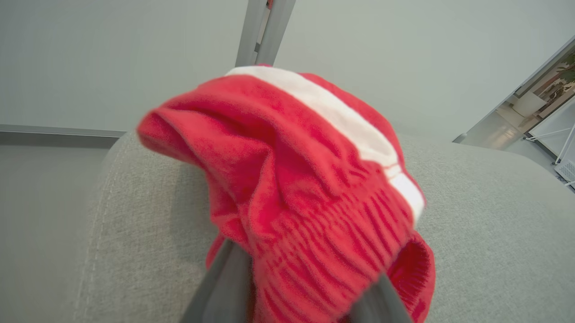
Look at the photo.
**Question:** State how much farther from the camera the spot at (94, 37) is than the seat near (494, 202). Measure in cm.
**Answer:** 6.4 centimeters more distance.

